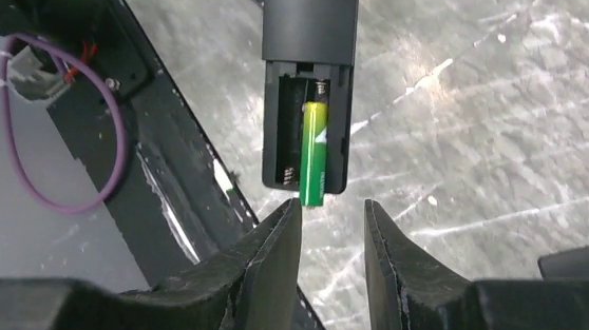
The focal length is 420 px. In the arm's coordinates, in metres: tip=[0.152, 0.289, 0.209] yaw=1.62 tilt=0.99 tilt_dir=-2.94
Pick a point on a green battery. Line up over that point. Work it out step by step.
Green battery: pixel (312, 158)
Going straight down, the gripper lands at: (395, 203)
Error right in the image: about -0.012 m
Error up in the image: about 0.020 m
Image right, in the arm's axes = (cos(yaw), sin(yaw)) = (cos(1.62), sin(1.62)) = (-0.049, 0.999)
Image up, in the arm's axes = (-sin(yaw), cos(yaw)) = (-0.999, -0.049)
Move = error right * image right + error up * image up = -0.012 * (-0.049, 0.999) + 0.020 * (-0.999, -0.049) = (-0.019, -0.013) m
Goal = tip + move = (0.152, 0.289) + (-0.019, -0.013) = (0.133, 0.276) m
Length of the move = sqrt((-0.019)^2 + (-0.013)^2) = 0.023 m
Lined up already (within 0.02 m)? 0.023 >= 0.02, so no
